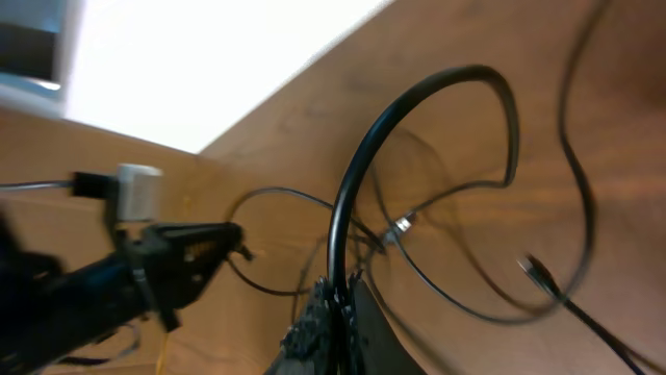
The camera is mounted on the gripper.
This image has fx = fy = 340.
Of the spot at x=570, y=56 and the spot at x=359, y=73, which has the smaller depth?
=> spot at x=570, y=56
Of the spot at x=495, y=165 and the spot at x=100, y=281, which has the smaller depth?
=> spot at x=100, y=281
Of the spot at x=171, y=195 and the spot at x=536, y=322, which has the smaller depth?
=> spot at x=536, y=322
Determine the distance from the spot at x=171, y=195 to the spot at x=359, y=73. In inches, please. Just the number.
=> 28.8
Between the spot at x=570, y=56 and the spot at x=536, y=322, what's the distance (inches)? Just the number.
=> 8.9
